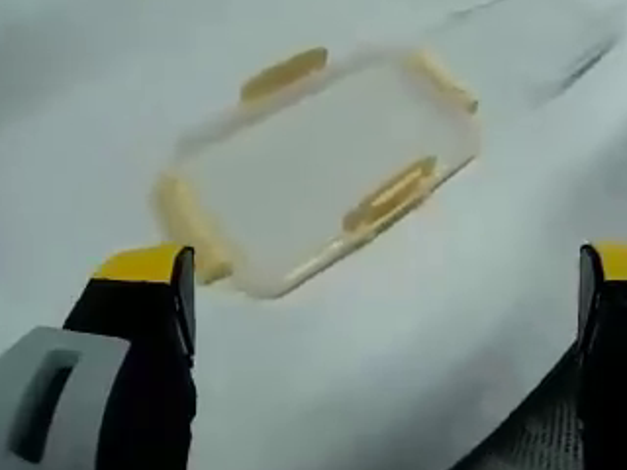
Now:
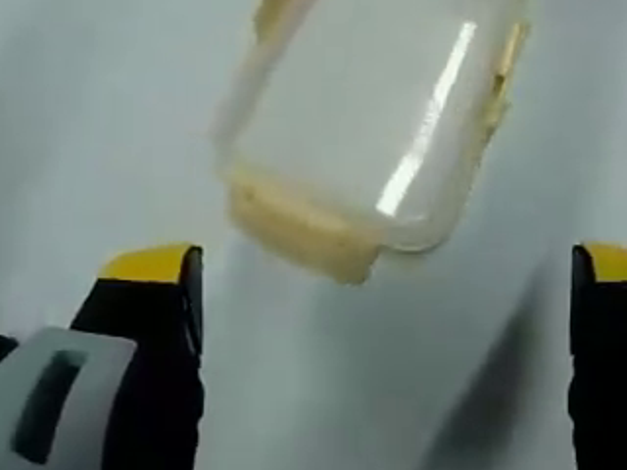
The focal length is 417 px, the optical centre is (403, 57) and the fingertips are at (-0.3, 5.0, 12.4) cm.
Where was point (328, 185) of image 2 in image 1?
[220, 212]
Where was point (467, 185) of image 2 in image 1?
[313, 269]
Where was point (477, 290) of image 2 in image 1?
[301, 352]
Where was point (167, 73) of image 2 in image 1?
[174, 89]
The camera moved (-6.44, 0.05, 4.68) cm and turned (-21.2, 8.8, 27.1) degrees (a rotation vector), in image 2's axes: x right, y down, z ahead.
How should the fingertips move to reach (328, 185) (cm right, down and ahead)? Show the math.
Same point in image 1: (220, 212)
Lens distortion: large, but it has little effect on this depth
Corrected for the turn = (220, 212) rotated by (21.2, -8.8, -27.1) degrees = (218, 138)
Shift in x = 218 − 328 = -110 px
Pixels from centre = 218 − 403 = -185 px
Depth = (focal length × move right − pixels from centre × move ahead) ÷ shift = (417 × (-6.44) − (-185) × 4.68) ÷ (-110) = (-2685.48 − (-865.8)) ÷ (-110) = -1819.68 ÷ (-110) = 16.5 cm
Right of the camera ≈ -3.1 cm
Down from the camera ≈ 5.3 cm
Offset = (right, down, depth) − fingertips = (-3.1, 5.3, 16.5) − (-0.3, 5.0, 12.4) = (-2.8, 0.3, 4.1) cm
Between the fingers? no
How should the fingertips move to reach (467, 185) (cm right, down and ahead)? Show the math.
Same point in image 1: (313, 269)
Lens distortion: large, but it has little effect on this depth
Corrected for the turn = (313, 269) rotated by (21.2, -8.8, -27.1) degrees = (325, 136)
Shift in x = 325 − 467 = -142 px
Pixels from centre = 325 − 403 = -78 px
Depth = (focal length × move right − pixels from centre × move ahead) ÷ shift = (417 × (-6.44) − (-78) × 4.68) ÷ (-142) = (-2685.48 − (-365.04)) ÷ (-142) = -2320.44 ÷ (-142) = 16.3 cm
Right of the camera ≈ 2.6 cm
Down from the camera ≈ 5.2 cm
Offset = (right, down, depth) − fingertips = (2.6, 5.2, 16.3) − (-0.3, 5.0, 12.4) = (2.9, 0.2, 3.9) cm
Between the fingers? no
